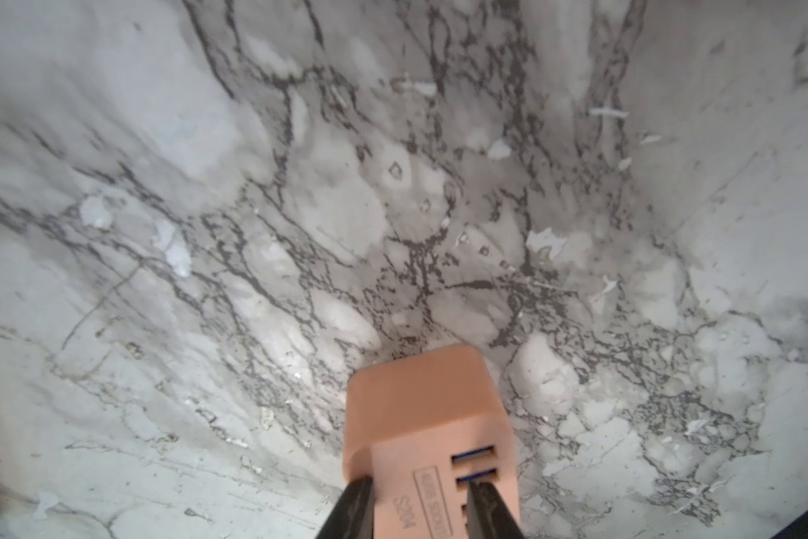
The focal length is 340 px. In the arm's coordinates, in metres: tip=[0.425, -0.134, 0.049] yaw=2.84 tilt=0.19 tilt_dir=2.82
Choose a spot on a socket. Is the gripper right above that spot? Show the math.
Socket: at (429, 433)
Going straight down, the gripper lands at: (416, 486)
Error right in the image ≈ 0.004 m
Error up in the image ≈ 0.018 m
Image right, in the arm's axes = (cos(yaw), sin(yaw)) = (cos(2.84), sin(2.84)) = (-0.955, 0.297)
Image up, in the arm's axes = (-sin(yaw), cos(yaw)) = (-0.297, -0.955)
Move = error right × image right + error up × image up = 0.004 × (-0.955, 0.297) + 0.018 × (-0.297, -0.955) = (-0.009, -0.016) m
Target = tip + move = (0.425, -0.134) + (-0.009, -0.016) = (0.416, -0.150) m
Distance to move = √((-0.009)² + (-0.016)²) = 0.018 m
Lined up (within 0.02 m)? 0.018 < 0.02, so yes
